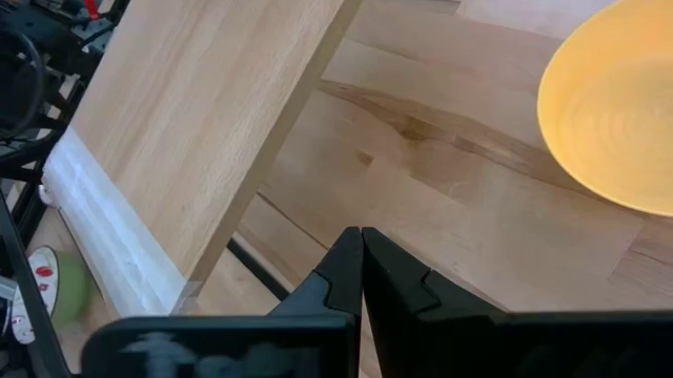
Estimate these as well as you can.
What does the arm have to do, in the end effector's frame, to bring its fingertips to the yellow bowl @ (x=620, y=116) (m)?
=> Move the gripper 0.158 m right, 0.026 m up and 0.108 m forward.
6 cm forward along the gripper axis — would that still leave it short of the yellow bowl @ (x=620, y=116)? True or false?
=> true
